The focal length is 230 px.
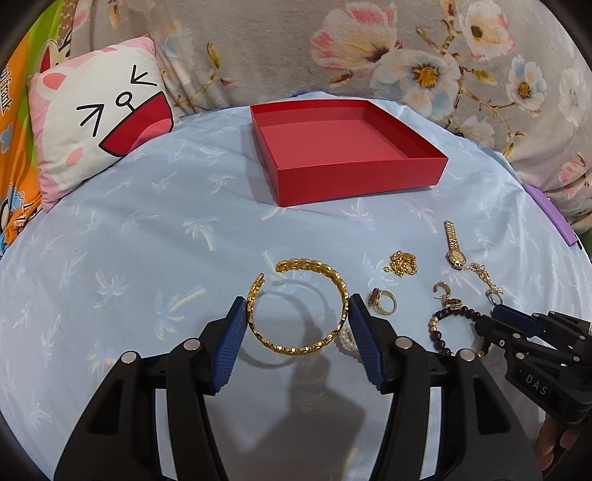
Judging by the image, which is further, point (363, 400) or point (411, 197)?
point (411, 197)

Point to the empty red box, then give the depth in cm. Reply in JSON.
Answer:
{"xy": [355, 181], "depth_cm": 24.5}

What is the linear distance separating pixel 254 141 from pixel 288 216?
19.5 cm

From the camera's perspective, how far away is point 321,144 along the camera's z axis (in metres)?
0.346

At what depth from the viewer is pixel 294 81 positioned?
0.426 meters

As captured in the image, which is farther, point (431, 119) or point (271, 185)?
point (431, 119)

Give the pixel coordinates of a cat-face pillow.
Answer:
[99,122]

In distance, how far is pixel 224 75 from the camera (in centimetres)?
40.6

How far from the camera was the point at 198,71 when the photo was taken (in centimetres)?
39.4

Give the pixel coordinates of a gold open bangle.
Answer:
(335, 275)

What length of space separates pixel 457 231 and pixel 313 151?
0.238m

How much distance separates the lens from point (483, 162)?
35.5 centimetres

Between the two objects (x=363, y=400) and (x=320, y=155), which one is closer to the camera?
(x=363, y=400)

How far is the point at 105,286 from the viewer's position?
152mm

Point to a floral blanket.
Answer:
(407, 55)

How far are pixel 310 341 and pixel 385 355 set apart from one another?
0.080 meters

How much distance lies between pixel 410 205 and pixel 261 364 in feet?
0.817

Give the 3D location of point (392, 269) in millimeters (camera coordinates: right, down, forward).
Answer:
(86, 27, 190)

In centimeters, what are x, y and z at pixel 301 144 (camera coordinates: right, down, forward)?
(0.9, -15.3, 34.4)

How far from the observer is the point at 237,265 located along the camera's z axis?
185 mm

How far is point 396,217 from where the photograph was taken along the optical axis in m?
0.245
